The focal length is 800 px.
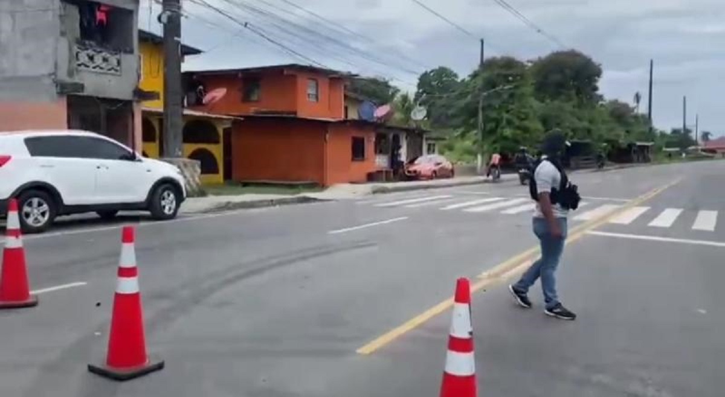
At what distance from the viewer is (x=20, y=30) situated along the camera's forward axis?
2166 centimetres

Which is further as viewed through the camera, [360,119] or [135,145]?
[360,119]

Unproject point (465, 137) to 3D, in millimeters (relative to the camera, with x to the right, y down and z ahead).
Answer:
(8262, -4870, 64188)

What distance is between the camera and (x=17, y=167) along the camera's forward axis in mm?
13844

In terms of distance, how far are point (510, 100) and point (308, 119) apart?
920 inches

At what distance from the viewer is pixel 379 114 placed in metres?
46.9

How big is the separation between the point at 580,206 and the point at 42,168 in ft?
48.5

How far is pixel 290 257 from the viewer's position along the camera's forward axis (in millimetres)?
11180

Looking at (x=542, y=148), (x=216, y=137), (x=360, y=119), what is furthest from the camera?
(x=360, y=119)

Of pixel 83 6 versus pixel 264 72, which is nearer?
pixel 83 6

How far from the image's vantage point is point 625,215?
1950cm

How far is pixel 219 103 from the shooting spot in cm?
3972

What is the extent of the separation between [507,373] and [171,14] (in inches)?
715

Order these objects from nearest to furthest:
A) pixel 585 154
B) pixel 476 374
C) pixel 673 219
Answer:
pixel 476 374 → pixel 673 219 → pixel 585 154

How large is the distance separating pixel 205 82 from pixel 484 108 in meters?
22.0

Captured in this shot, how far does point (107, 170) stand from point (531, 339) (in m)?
10.8

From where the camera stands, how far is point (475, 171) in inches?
2147

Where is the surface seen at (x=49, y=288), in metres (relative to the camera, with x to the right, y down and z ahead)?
(-3.32, 0.96, 8.49)

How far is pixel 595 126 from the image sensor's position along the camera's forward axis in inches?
2844

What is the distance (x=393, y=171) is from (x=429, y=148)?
40.8ft

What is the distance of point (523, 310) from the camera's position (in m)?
7.88

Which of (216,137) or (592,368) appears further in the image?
(216,137)

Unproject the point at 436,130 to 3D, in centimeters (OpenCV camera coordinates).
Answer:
(646, -599, 6988)
